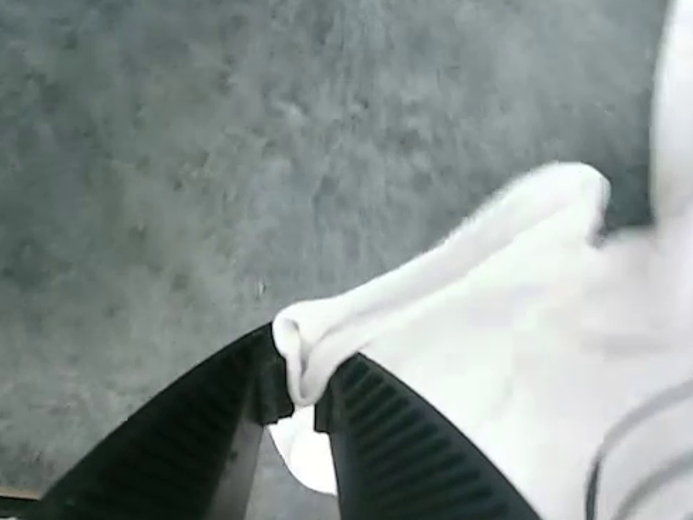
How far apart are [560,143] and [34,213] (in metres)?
0.172

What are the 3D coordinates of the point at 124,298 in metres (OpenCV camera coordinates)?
(-0.078, 0.013, 0.225)

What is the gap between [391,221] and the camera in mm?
213

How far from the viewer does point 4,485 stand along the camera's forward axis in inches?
10.32

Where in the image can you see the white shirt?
(517, 323)

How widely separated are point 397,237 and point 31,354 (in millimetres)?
140

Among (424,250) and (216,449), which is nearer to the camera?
(216,449)

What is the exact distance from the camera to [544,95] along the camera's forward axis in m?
0.194

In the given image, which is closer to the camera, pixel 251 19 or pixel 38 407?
pixel 251 19

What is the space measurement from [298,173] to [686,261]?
12.5 centimetres

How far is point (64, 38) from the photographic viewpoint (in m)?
0.185

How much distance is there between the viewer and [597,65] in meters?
0.190

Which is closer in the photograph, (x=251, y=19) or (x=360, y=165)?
(x=251, y=19)

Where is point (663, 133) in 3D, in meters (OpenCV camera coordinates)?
(0.098, -0.039, 0.197)

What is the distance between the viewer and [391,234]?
215 millimetres

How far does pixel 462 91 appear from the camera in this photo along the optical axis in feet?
0.634

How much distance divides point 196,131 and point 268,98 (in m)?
0.025

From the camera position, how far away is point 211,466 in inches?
3.65
